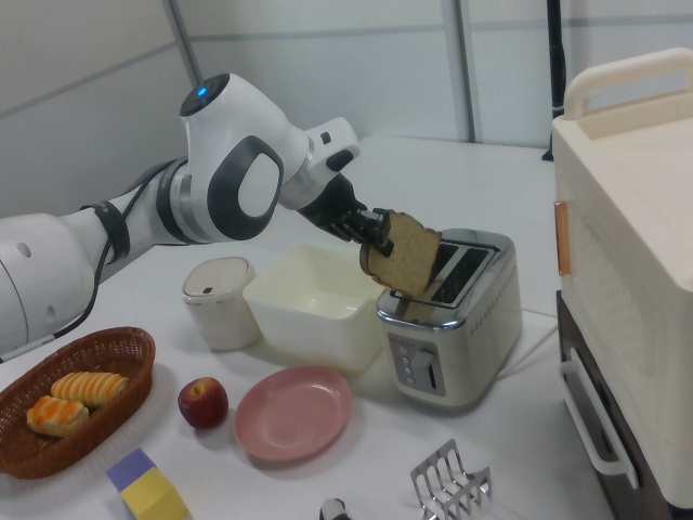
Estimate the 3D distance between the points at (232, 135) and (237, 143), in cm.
1.0
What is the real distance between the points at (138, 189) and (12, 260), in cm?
25.2
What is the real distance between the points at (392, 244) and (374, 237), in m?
0.04
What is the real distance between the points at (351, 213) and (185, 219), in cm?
22.7
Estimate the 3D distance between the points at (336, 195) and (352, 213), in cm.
4.0
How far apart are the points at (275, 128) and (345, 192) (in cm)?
14.1
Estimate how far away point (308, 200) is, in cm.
79.7
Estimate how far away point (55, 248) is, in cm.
53.4
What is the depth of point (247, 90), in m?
0.71
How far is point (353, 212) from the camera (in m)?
0.84
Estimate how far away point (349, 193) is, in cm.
83.7
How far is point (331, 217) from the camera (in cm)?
83.3
